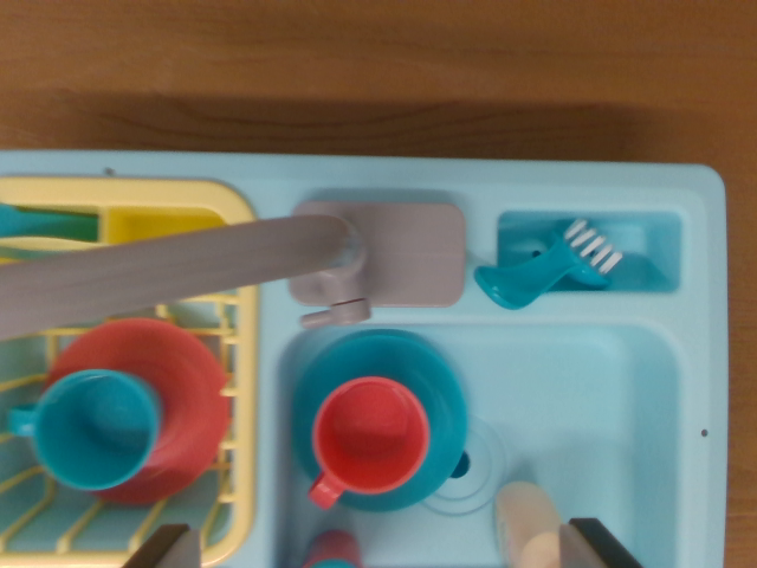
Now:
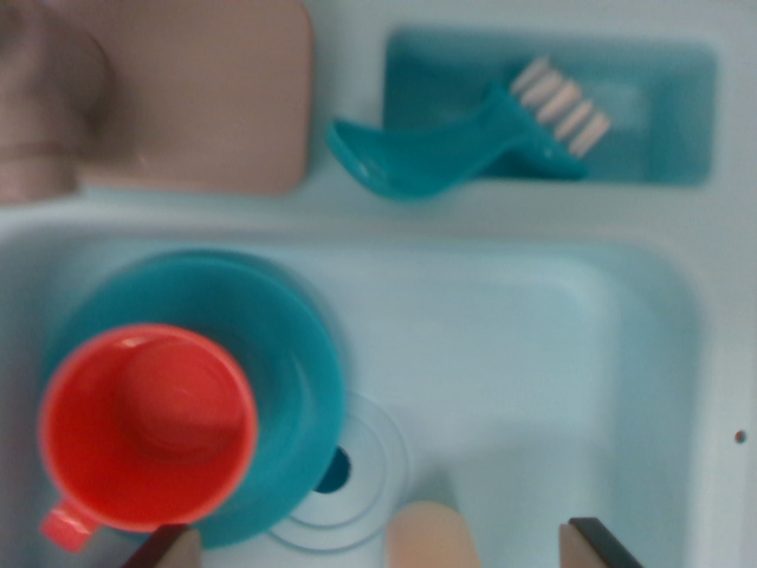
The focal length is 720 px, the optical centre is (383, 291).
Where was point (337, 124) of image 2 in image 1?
[479, 269]
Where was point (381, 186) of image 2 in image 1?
[503, 301]
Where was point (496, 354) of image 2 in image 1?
[558, 388]
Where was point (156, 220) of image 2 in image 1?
[379, 321]
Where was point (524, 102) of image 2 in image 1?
[573, 246]
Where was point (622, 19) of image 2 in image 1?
[625, 202]
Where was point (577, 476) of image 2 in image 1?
[613, 464]
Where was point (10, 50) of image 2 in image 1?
[357, 261]
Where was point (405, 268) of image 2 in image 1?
[500, 336]
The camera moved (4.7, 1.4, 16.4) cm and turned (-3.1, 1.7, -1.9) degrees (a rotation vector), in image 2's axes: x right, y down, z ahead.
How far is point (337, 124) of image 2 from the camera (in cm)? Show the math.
Same point in image 1: (479, 269)
Lens distortion: small
Without the rotation = (479, 269) rotated by (3.1, -1.7, 1.9) degrees = (459, 233)
Shift in x = 459 - 337 = 122 px
Pixels from centre = 459 - 383 = 76 px
Depth = (focal length * move right - pixels from centre * move ahead) / shift = (720 * 4.7 - 76 * 16.4) / 122 = (3384 - 1246.4) / 122 = 2137.6 / 122 = 17.5 cm
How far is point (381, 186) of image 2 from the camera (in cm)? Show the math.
Same point in image 1: (503, 301)
Lens distortion: small
Without the rotation = (503, 301) rotated by (3.1, -1.7, 1.9) degrees = (481, 266)
Shift in x = 481 - 381 = 100 px
Pixels from centre = 481 - 383 = 98 px
Depth = (focal length * move right - pixels from centre * move ahead) / shift = (720 * 4.7 - 98 * 16.4) / 100 = (3384 - 1607.2) / 100 = 1776.8 / 100 = 17.8 cm
